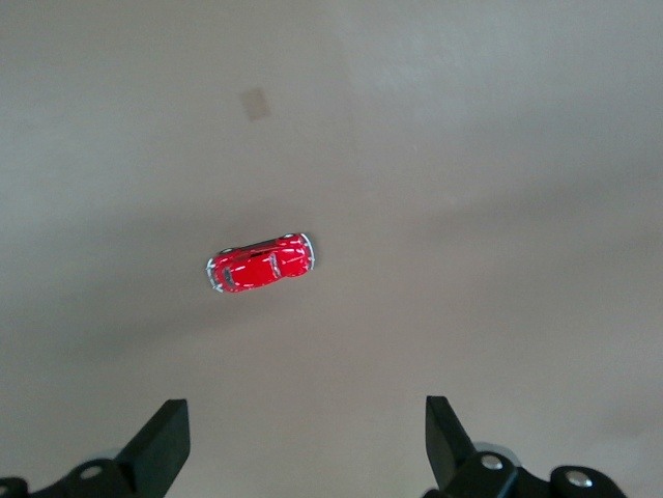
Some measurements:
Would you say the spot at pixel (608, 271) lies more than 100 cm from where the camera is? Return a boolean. False
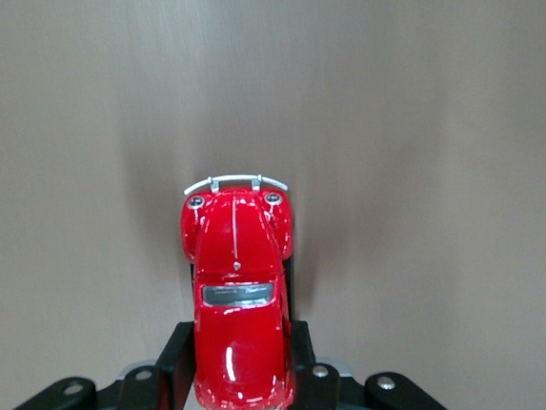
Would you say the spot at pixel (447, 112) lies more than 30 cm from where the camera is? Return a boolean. False
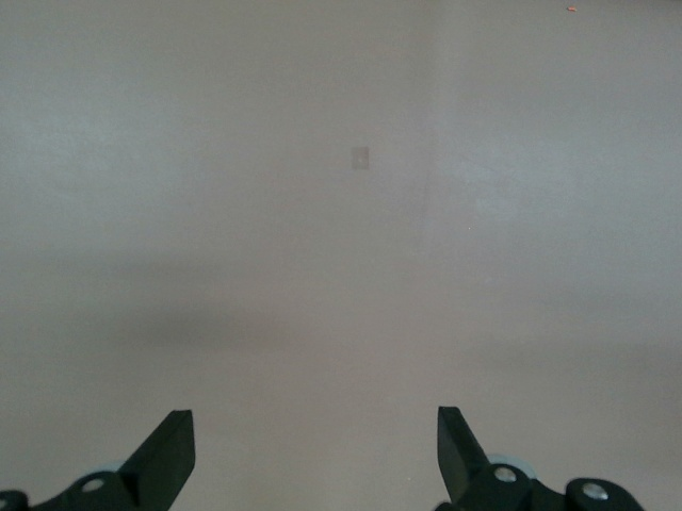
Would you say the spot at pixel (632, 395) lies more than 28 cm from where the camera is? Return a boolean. True
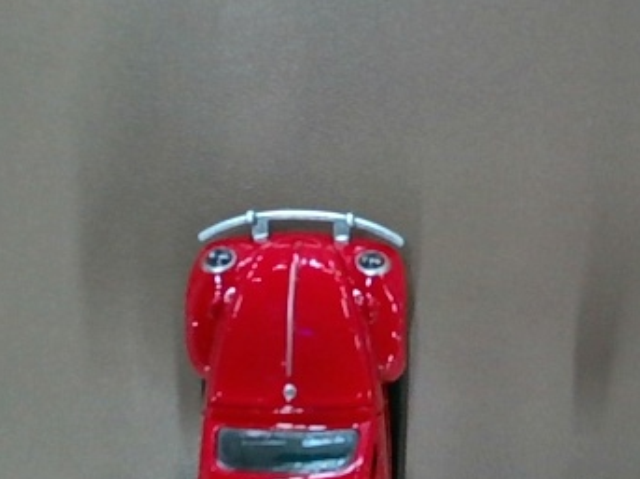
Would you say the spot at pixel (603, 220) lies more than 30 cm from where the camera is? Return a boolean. False
